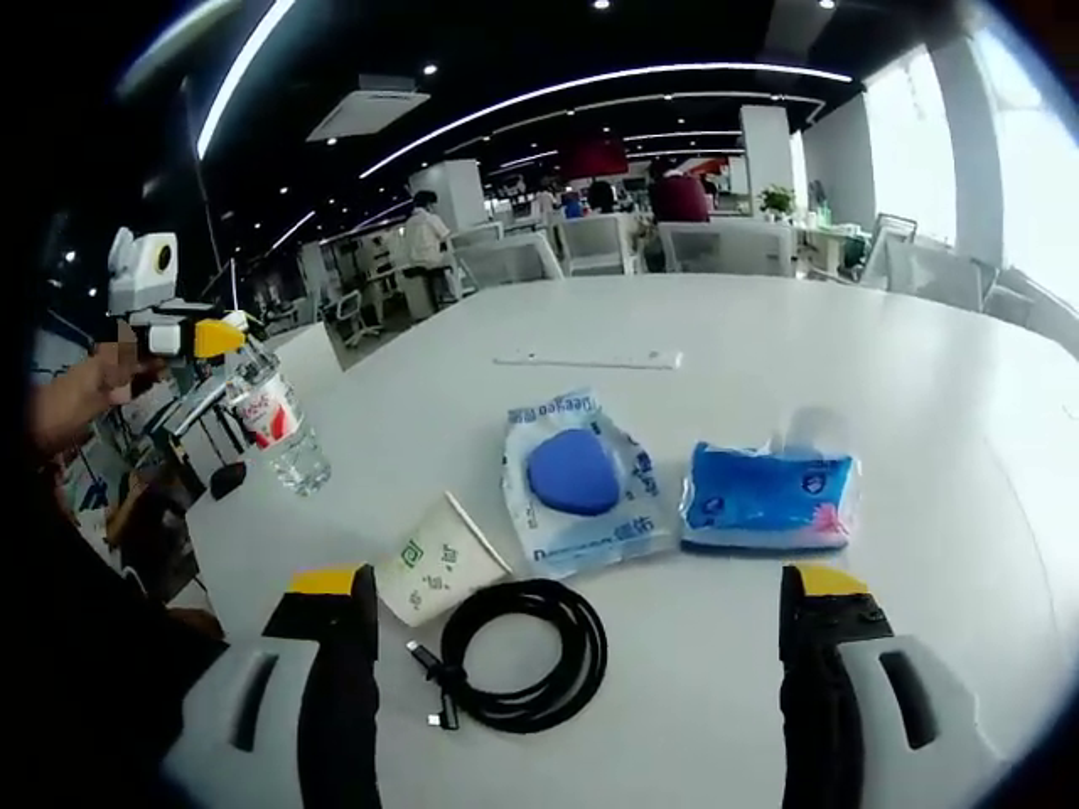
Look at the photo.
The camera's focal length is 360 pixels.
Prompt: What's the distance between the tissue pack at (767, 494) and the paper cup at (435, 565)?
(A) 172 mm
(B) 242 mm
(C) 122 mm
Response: (B) 242 mm

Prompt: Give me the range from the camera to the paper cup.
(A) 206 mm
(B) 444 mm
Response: (A) 206 mm

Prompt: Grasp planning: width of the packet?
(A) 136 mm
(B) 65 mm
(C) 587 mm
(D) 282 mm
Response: (A) 136 mm

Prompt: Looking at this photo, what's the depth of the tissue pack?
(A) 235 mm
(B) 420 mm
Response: (A) 235 mm

